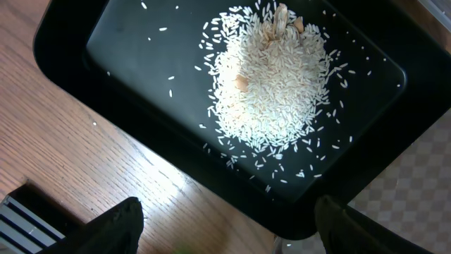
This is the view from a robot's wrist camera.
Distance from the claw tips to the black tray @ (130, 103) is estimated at 15.7 cm.
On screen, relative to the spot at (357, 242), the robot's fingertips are higher.
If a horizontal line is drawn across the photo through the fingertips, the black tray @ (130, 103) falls above it.
